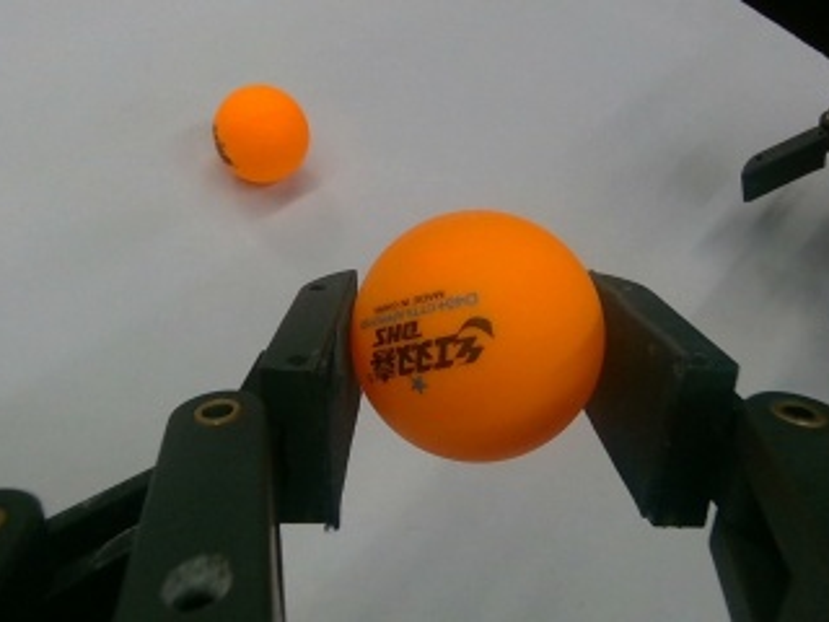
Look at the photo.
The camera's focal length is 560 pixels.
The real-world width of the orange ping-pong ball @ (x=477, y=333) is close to 0.04 m.
